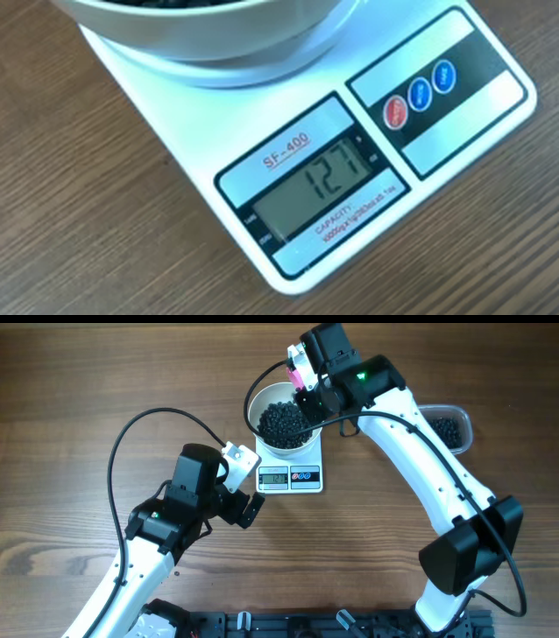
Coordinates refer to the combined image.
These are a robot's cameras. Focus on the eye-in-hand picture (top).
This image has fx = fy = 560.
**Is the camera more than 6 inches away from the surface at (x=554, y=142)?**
Yep

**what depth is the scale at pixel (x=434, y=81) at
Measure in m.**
0.254 metres

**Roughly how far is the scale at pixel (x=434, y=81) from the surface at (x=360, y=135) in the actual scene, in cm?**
4.3 centimetres

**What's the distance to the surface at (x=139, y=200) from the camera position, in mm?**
260 millimetres

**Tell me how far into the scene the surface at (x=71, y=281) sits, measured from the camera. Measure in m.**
0.248 metres

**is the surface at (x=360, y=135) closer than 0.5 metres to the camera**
Yep

